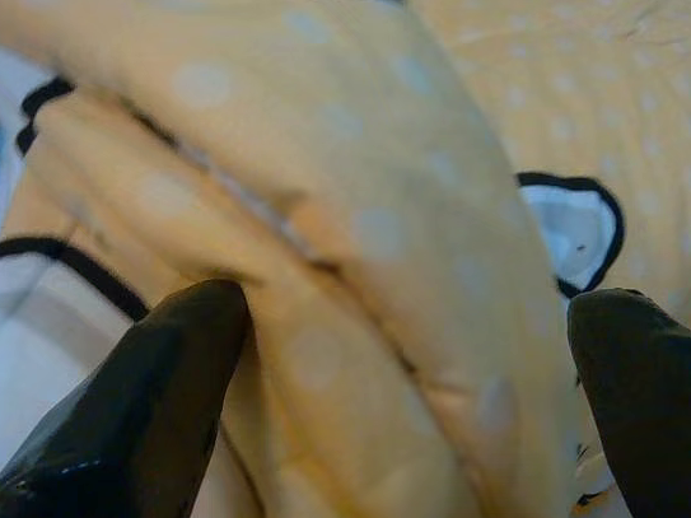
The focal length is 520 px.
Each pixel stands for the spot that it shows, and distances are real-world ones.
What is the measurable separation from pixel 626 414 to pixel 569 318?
2.2cm

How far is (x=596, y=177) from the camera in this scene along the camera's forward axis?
0.733ft

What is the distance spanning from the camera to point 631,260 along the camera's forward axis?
0.224m

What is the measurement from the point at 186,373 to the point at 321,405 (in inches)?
1.18

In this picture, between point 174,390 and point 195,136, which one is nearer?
point 174,390

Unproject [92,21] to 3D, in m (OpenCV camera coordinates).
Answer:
(-0.052, -0.049, 0.108)

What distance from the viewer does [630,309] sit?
87mm

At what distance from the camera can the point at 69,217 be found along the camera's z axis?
4.82 inches

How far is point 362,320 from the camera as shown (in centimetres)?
9.7

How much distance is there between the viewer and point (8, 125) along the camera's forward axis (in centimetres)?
13.9

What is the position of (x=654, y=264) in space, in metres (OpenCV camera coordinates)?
(0.143, 0.002, 0.230)

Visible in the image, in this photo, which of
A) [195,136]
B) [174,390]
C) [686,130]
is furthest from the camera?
[686,130]

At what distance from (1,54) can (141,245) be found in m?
0.062

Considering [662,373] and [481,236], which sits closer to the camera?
[662,373]

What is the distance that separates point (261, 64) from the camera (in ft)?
0.340

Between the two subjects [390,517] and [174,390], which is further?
[390,517]

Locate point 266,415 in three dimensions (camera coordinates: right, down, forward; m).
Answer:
(-0.016, 0.031, 0.103)

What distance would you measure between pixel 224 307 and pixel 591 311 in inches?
2.63

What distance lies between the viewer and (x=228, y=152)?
9.4cm

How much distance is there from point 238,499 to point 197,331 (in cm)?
4.6

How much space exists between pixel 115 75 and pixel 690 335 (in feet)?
0.373

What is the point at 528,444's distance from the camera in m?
0.114

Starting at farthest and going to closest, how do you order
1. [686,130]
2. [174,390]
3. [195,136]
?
[686,130] → [195,136] → [174,390]
